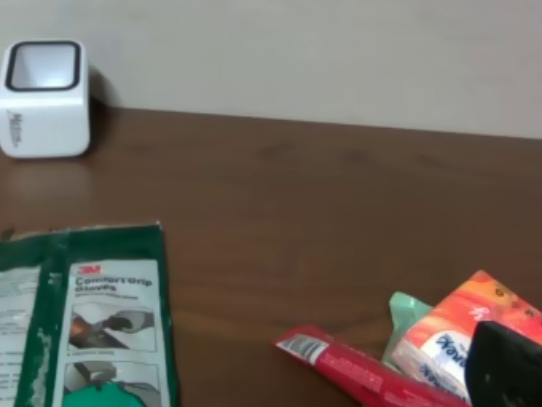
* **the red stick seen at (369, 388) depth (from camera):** 280 mm
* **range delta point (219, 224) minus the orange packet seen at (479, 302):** 138 mm
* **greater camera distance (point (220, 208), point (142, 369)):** point (220, 208)
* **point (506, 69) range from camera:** 592 mm
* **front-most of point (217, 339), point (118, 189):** point (217, 339)
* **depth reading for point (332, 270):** 398 mm
